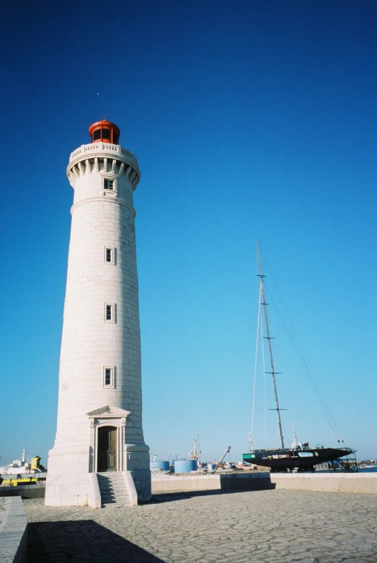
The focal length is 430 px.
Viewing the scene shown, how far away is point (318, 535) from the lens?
9.95 meters

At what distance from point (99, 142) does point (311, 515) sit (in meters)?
25.0

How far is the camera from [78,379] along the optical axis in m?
23.4

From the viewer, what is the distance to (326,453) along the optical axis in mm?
32781

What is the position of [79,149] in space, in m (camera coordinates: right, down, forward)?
(-7.29, -8.84, 28.67)

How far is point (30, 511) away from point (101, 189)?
60.6 ft

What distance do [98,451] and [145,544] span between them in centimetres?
1299

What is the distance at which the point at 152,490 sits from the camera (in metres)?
30.2

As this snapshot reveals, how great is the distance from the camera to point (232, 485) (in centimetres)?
2683

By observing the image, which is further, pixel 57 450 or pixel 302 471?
pixel 302 471

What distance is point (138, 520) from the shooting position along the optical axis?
1470 cm

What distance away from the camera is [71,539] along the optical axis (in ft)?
37.3

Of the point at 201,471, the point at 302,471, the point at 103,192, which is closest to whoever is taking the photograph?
the point at 103,192

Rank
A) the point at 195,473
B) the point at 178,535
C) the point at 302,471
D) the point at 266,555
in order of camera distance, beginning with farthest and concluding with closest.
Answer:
the point at 195,473, the point at 302,471, the point at 178,535, the point at 266,555

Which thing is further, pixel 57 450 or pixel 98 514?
pixel 57 450

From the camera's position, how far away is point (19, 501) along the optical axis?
13.5 metres

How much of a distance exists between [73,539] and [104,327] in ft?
45.3

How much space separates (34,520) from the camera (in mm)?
15523

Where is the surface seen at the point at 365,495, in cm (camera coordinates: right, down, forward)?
(736, 893, 1784)

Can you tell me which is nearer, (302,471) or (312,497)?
(312,497)

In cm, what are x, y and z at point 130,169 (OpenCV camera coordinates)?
(-394, -763, 2923)

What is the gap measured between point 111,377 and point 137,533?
39.8ft

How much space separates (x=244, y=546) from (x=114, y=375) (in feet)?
50.8
